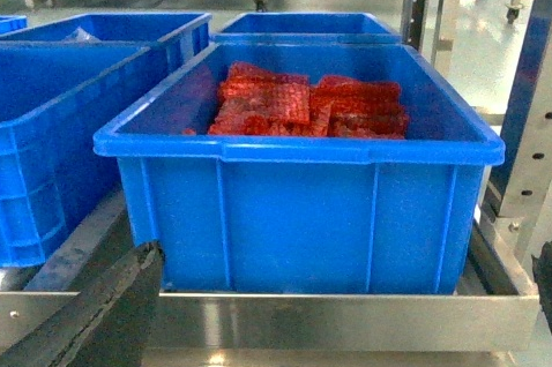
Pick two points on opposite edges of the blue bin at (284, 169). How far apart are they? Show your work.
Real size: about 31.5 cm
Edge pixels: (120, 169), (483, 169)
Size in pixels = 483 - 120 = 363 px
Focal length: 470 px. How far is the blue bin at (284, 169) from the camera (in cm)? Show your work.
Depth = focal length * real size / size in pixels = 470 * 31.5 / 363 = 40.8 cm
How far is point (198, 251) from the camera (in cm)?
44.0
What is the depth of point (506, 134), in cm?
53.6
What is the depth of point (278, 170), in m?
0.398
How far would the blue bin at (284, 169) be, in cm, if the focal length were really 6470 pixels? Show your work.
Depth = focal length * real size / size in pixels = 6470 * 31.5 / 363 = 561.4 cm
